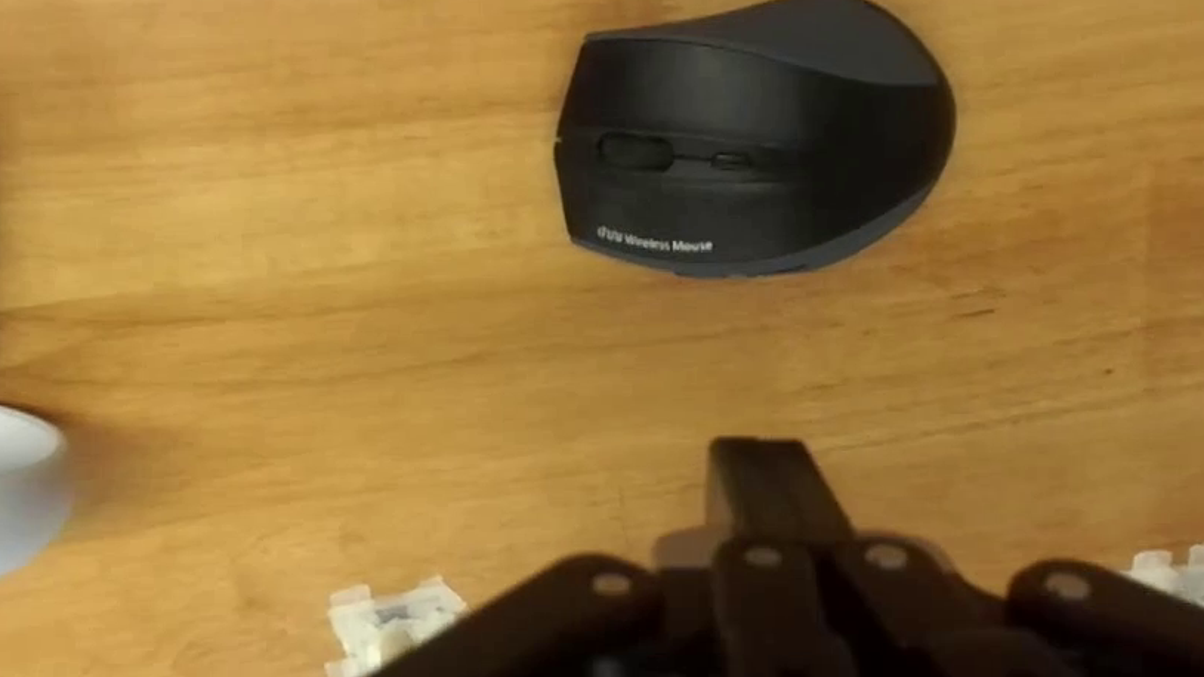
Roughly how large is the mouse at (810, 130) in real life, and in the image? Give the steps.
Actual size ≈ 10.0 cm
Opposite edges: (556, 178), (955, 103)
Size in the image = √((955 - 556)² + (178 - 103)²) = 406 px
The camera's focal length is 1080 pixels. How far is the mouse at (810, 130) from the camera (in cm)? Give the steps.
Distance from the camera = focal length · actual size / size in the image = 1080 · 10.0 / 406 = 26.6 cm
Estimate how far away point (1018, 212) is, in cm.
30.4
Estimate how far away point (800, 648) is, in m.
0.102
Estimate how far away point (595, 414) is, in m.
0.319
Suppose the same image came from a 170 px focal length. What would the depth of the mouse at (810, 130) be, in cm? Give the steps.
Distance from the camera = focal length · actual size / size in the image = 170 · 10.0 / 406 = 4.2 cm
